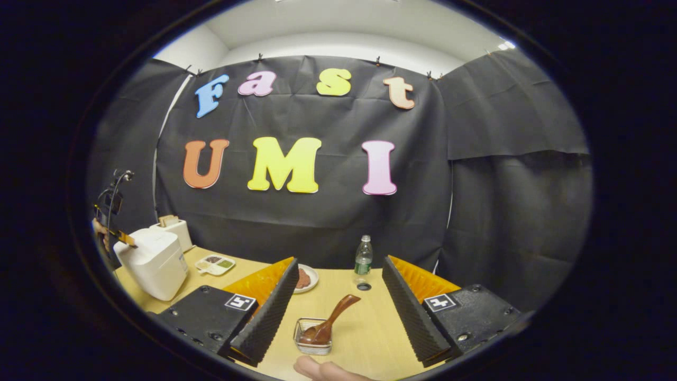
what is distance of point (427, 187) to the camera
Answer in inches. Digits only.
32.3
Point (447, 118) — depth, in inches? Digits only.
31.1
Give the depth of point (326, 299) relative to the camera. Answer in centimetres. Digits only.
45.0
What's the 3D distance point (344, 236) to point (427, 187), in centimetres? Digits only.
52.1
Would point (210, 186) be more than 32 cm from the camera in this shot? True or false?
true
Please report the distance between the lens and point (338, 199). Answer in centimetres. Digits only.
79.5
